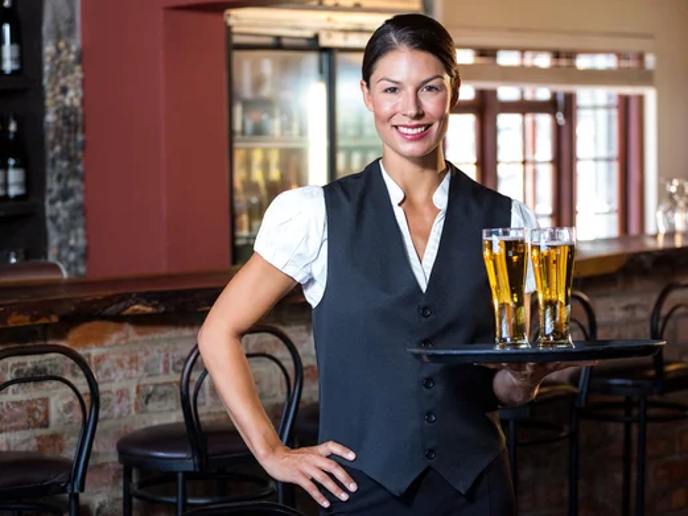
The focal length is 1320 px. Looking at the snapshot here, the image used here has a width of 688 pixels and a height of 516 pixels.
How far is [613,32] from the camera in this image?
299 inches

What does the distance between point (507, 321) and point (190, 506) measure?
1.80 metres

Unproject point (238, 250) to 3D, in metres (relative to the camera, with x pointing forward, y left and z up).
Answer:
(5.93, 0.47, 0.04)

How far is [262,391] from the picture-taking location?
3.55 metres

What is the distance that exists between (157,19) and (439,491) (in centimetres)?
366

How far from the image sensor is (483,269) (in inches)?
71.3

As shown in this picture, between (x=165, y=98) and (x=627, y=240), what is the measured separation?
6.13 feet

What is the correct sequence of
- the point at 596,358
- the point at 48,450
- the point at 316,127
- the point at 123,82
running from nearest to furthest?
the point at 596,358, the point at 48,450, the point at 123,82, the point at 316,127

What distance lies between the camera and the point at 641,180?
317 inches

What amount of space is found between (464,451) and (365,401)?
15 cm

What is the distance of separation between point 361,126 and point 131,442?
341 centimetres

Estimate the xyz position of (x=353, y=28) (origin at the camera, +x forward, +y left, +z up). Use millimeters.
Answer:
(6023, -42, 1049)

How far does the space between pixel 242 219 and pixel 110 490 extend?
2731mm

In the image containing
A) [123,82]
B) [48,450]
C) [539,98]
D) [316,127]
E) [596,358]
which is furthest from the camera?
[539,98]

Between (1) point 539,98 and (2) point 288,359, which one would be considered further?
(1) point 539,98

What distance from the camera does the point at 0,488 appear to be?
2.70 metres

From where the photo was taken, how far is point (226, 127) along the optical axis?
213 inches

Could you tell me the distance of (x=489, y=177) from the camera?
7632mm

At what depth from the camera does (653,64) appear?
7.87 m

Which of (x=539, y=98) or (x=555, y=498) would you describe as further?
(x=539, y=98)

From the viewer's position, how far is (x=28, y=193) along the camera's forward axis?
5317 mm

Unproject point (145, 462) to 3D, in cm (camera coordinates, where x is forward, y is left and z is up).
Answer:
(302, 45, -47)

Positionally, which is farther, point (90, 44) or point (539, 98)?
point (539, 98)
